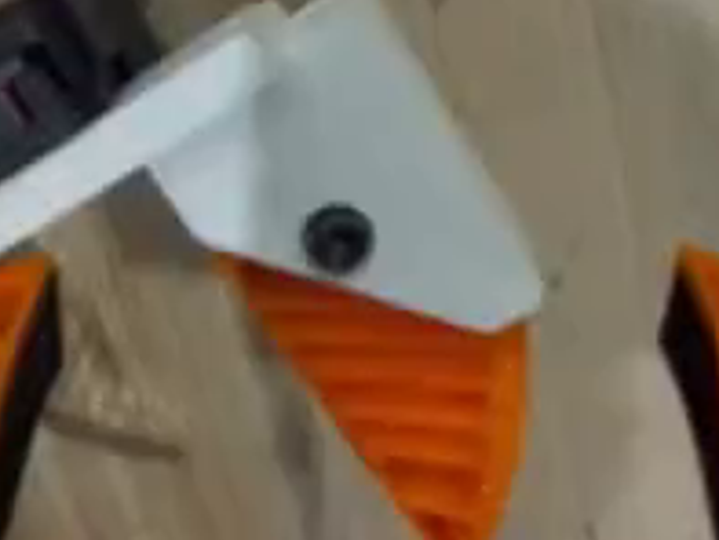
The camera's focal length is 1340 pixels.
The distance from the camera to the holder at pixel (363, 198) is 0.19 m.
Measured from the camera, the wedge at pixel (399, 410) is 0.21 m away.
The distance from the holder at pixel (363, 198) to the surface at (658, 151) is 0.20 m.
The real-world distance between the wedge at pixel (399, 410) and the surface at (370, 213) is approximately 0.04 m.
